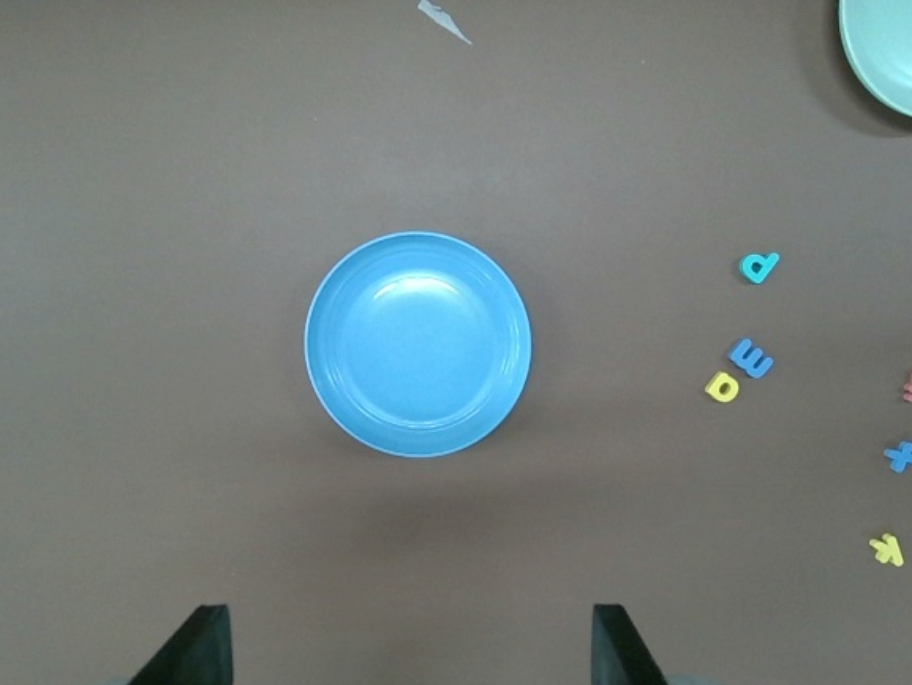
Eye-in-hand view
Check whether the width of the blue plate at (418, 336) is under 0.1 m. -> No
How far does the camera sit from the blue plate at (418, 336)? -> Around 0.551 m.
